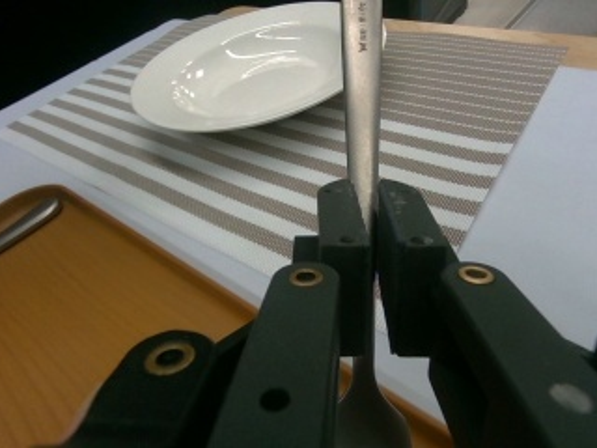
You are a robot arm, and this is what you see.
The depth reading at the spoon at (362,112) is 10.1 centimetres.
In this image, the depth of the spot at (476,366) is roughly 5.9 centimetres.
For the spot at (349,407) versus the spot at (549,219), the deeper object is the spot at (549,219).
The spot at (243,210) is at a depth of 26.3 centimetres.
